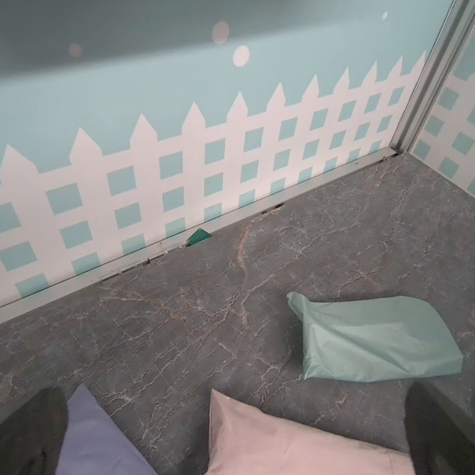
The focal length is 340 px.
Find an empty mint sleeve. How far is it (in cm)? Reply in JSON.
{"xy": [374, 337], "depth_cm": 35.0}
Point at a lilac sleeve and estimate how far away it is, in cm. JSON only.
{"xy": [98, 465], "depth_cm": 25.3}
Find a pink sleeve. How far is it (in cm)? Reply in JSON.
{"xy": [295, 470], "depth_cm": 25.6}
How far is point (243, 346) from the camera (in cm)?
35.7
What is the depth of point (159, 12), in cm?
30.0
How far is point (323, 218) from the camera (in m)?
0.498
